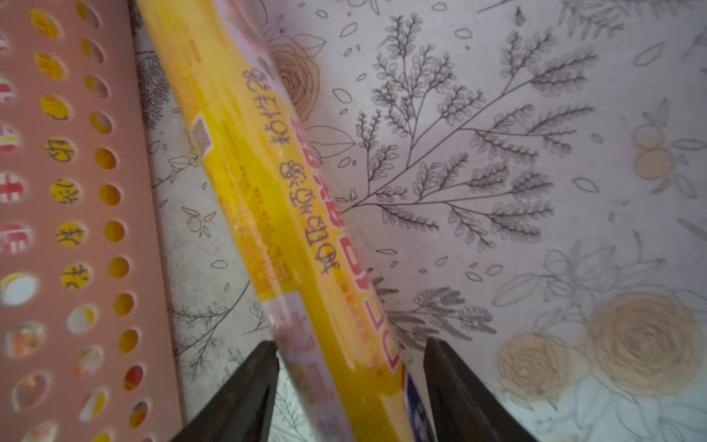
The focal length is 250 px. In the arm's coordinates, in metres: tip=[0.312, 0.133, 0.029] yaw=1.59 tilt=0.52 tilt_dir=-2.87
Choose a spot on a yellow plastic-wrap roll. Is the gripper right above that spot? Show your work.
Yellow plastic-wrap roll: at (332, 333)
Where the gripper would land: (350, 359)
Gap right in the image ≈ -0.004 m
Gap up in the image ≈ 0.016 m
Image right, in the arm's axes = (cos(yaw), sin(yaw)) = (cos(1.59), sin(1.59)) = (-0.019, 1.000)
Image up, in the arm's axes = (-sin(yaw), cos(yaw)) = (-1.000, -0.019)
Move = gap right · image right + gap up · image up = -0.004 · (-0.019, 1.000) + 0.016 · (-1.000, -0.019) = (-0.016, -0.004) m
Target = tip + move = (0.312, 0.133) + (-0.016, -0.004) = (0.296, 0.129) m
Distance to move = √((-0.016)² + (-0.004)²) = 0.016 m
Lined up (within 0.02 m)? 0.016 < 0.02, so yes
